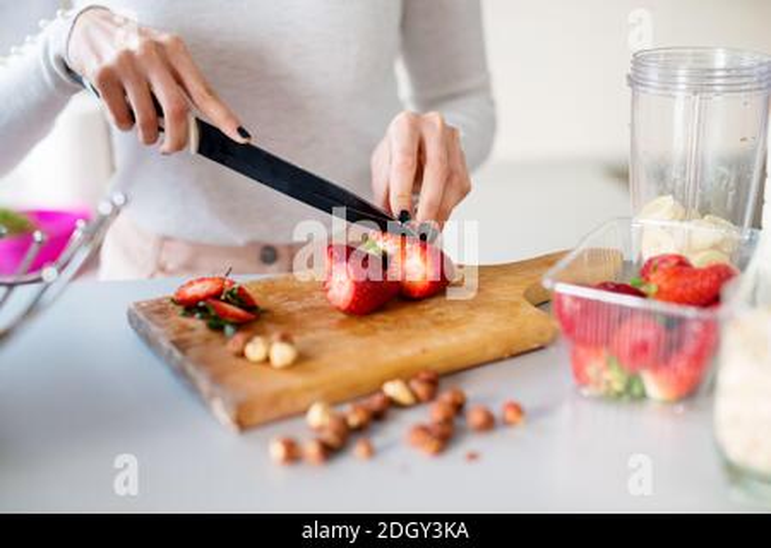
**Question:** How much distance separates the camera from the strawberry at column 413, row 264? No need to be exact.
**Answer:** 104 centimeters

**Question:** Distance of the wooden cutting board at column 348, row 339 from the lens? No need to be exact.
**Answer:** 97 centimeters

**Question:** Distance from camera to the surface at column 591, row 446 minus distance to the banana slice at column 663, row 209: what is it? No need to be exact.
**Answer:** -19 centimeters

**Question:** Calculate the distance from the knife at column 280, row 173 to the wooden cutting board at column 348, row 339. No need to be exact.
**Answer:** 13 centimeters

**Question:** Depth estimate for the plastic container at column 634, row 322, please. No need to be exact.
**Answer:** 86 centimeters

